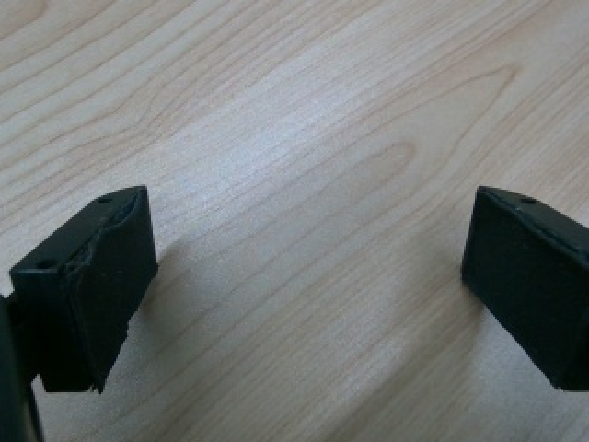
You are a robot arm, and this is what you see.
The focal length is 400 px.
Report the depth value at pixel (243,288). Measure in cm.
10.0 centimetres.
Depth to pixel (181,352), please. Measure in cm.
9.3 centimetres.
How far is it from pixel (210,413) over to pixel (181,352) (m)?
0.015 metres.
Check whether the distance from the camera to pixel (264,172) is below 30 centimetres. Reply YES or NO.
YES.
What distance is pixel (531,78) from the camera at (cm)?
13.1 centimetres.
